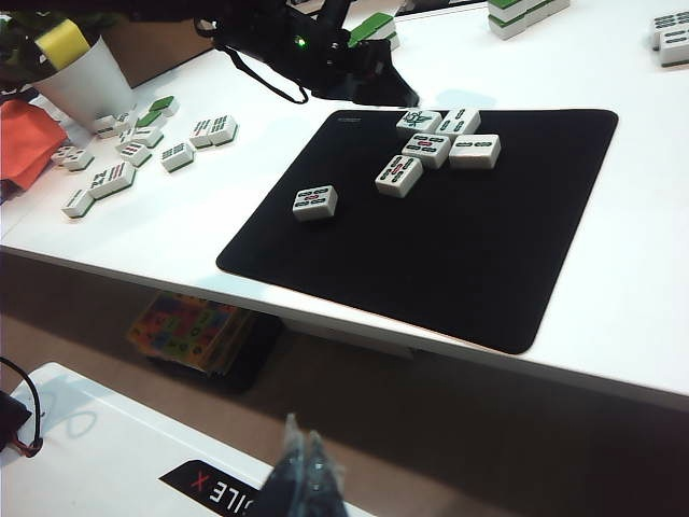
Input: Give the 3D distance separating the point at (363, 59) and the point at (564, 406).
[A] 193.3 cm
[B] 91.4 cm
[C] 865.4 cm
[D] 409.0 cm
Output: [B] 91.4 cm
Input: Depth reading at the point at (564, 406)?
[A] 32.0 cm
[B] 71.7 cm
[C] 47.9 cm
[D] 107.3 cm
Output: [D] 107.3 cm
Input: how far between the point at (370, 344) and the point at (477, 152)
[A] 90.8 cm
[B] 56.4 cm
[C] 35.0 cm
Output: [A] 90.8 cm
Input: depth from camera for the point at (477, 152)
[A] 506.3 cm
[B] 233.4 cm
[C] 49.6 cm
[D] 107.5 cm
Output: [C] 49.6 cm
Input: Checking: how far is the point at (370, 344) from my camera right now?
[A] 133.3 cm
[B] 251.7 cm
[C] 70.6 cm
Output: [A] 133.3 cm
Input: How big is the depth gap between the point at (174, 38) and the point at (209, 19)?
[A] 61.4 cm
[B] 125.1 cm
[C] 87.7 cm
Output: [A] 61.4 cm
